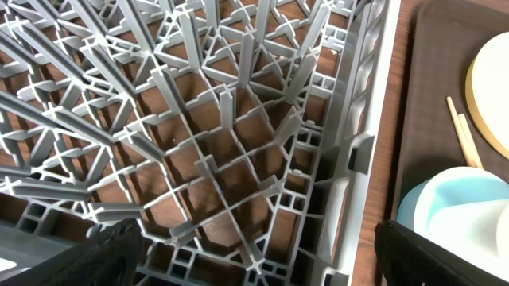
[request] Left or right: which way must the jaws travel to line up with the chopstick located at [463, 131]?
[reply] right
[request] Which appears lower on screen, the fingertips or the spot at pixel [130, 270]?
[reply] the spot at pixel [130, 270]
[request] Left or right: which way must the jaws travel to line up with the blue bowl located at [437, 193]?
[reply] right
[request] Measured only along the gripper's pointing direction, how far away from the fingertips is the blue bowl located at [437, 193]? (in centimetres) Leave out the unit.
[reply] 13
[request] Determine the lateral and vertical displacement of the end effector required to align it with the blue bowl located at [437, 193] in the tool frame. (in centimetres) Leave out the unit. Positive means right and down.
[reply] [18, 8]
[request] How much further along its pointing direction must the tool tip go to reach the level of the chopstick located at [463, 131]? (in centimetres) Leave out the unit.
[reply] 20
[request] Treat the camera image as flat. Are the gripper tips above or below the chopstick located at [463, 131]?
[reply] below
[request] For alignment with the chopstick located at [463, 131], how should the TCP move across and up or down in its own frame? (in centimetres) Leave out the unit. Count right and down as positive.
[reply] [24, 5]
